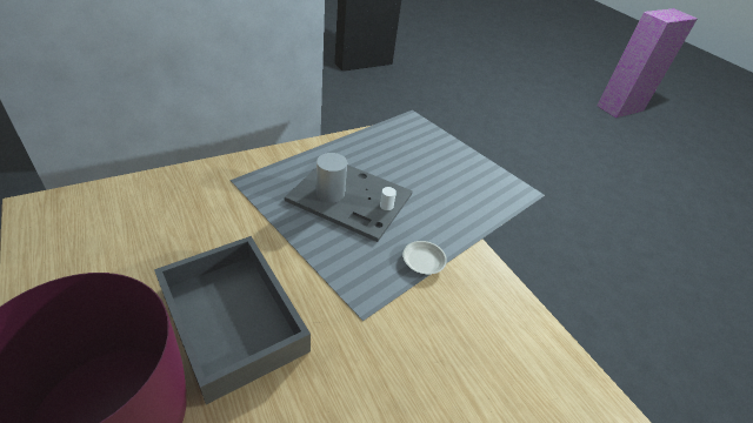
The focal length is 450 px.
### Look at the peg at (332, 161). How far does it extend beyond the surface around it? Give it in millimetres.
67

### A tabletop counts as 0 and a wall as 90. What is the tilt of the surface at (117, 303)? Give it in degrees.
88

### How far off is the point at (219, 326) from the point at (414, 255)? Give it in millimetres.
296

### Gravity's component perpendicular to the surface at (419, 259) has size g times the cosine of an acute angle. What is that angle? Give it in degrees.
0

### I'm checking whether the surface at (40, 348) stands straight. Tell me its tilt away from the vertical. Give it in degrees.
3

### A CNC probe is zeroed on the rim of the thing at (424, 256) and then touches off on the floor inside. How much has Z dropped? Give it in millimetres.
8

